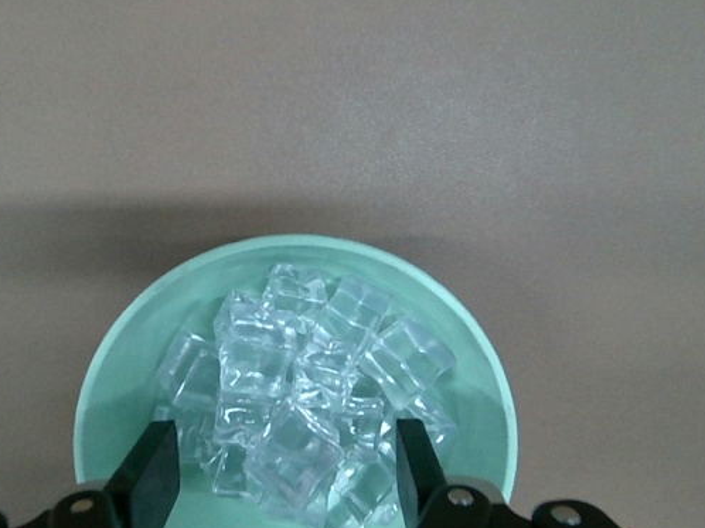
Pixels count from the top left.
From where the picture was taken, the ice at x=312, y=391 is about 19.0 cm away.
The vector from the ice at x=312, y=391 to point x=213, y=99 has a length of 11.2 cm.
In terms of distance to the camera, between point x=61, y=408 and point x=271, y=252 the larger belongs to point x=61, y=408.
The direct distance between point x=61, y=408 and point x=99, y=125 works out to 11.2 cm.
